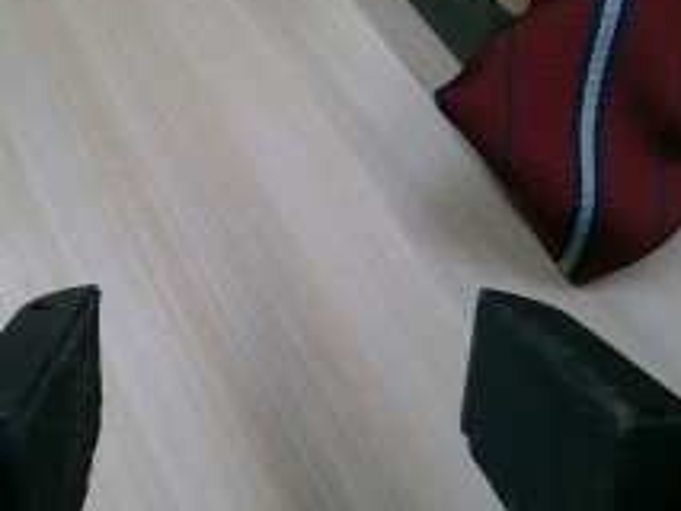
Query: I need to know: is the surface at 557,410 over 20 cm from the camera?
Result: nope
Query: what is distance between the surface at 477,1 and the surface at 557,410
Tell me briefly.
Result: 13.7 cm or so.
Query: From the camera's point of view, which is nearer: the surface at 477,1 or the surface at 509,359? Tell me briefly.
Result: the surface at 509,359
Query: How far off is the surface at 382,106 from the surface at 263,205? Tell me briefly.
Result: Close to 4.4 cm.
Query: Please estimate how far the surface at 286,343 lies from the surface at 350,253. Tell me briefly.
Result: I get 2.9 cm.
